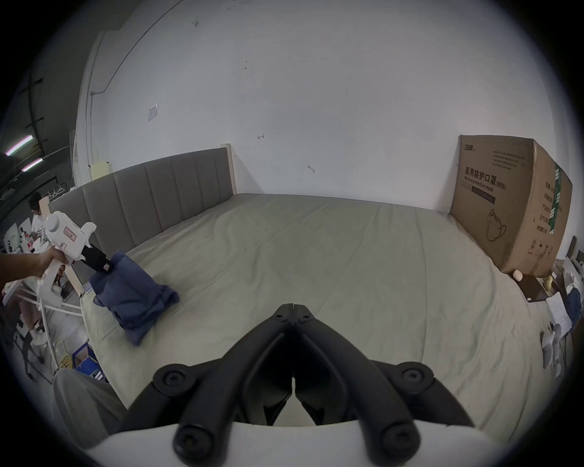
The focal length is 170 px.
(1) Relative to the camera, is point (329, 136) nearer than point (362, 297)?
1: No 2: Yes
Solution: 1: No
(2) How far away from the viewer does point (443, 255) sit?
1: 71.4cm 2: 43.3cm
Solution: 2: 43.3cm
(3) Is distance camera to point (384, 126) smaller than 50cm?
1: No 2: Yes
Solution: 1: No
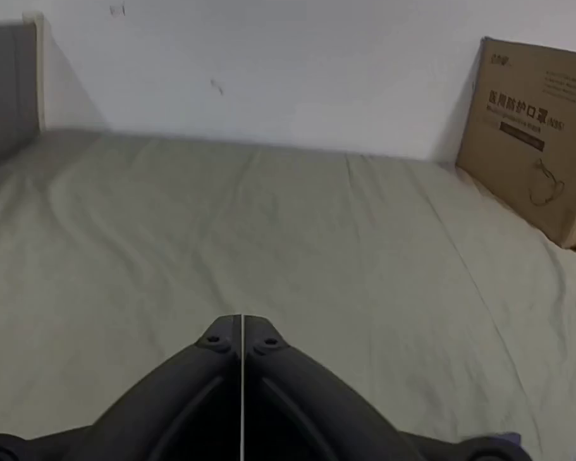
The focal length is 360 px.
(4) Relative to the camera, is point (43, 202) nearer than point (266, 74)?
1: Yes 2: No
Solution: 1: Yes
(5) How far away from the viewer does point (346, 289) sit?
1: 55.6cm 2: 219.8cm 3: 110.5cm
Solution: 1: 55.6cm
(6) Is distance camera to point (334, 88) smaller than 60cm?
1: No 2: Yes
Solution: 1: No
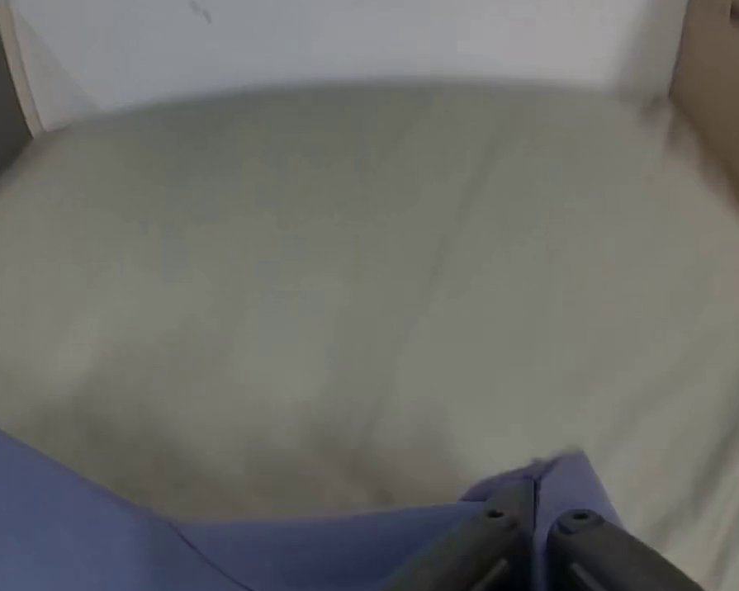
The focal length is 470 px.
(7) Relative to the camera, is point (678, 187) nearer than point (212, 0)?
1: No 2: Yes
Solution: 2: Yes
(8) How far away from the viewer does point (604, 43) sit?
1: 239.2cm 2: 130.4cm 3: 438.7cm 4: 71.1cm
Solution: 4: 71.1cm
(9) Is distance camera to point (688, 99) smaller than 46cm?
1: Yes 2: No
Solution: 2: No
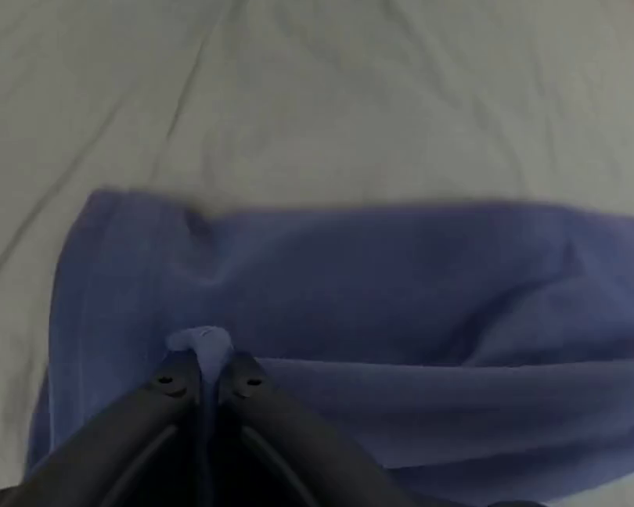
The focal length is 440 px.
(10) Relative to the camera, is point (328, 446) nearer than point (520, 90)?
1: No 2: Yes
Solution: 2: Yes
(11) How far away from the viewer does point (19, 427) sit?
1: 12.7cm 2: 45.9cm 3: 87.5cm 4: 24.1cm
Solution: 1: 12.7cm
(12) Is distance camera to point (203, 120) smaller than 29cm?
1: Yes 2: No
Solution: 1: Yes
